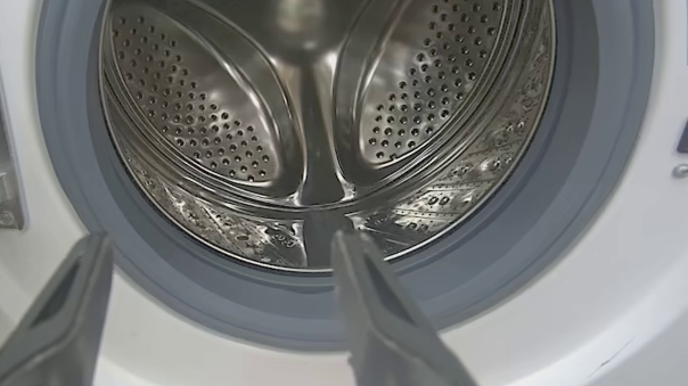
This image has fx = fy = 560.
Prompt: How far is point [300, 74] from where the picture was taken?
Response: That's 70.2 centimetres.

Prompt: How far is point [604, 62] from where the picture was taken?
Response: That's 32.9 centimetres.

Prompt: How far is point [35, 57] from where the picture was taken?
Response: That's 29.4 centimetres.

